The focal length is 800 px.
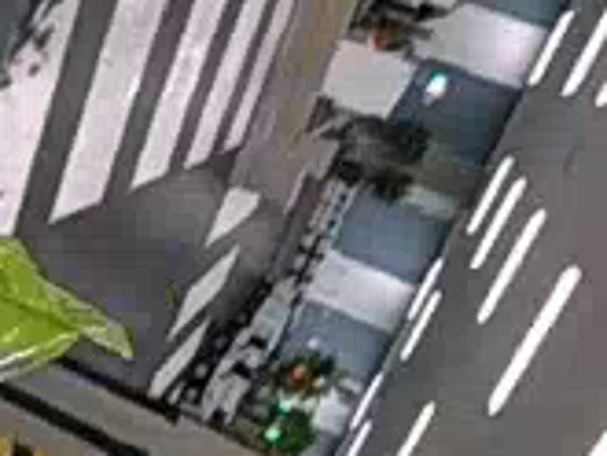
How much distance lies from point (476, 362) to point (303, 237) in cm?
748.7

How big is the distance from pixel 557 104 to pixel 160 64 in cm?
807.8

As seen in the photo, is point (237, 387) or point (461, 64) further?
point (461, 64)

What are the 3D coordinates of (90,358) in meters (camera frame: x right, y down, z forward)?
(-1.272, 0.782, 4.624)

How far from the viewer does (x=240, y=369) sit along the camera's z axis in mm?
10067

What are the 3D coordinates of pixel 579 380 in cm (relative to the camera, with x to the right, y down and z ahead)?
(157.8, 91.4, 509.8)

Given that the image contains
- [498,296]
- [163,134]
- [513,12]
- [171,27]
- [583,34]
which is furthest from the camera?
[513,12]

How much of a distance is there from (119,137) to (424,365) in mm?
7602

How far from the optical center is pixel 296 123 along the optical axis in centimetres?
770.1

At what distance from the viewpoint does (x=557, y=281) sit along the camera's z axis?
6743 millimetres

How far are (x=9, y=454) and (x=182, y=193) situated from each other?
3.031m

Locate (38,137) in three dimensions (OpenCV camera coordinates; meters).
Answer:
(-0.964, -0.337, 2.831)

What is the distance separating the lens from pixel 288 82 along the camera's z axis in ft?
22.713

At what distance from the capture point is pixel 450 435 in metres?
7.532

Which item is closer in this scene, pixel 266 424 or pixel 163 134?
pixel 163 134

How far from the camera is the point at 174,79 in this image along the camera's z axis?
4107 millimetres

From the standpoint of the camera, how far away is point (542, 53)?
14595 millimetres

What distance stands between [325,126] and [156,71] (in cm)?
599.8

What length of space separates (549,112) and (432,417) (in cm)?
465.5

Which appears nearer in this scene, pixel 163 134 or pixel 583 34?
pixel 163 134

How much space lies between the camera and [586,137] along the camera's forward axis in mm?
8307

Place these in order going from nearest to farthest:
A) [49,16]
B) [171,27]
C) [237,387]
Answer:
[49,16]
[171,27]
[237,387]

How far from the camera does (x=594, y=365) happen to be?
5.027 metres
